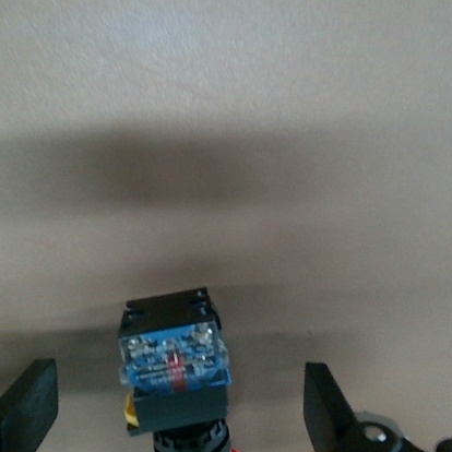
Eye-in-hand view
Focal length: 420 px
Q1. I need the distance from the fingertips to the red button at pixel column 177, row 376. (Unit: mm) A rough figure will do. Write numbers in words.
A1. Twenty-four millimetres.

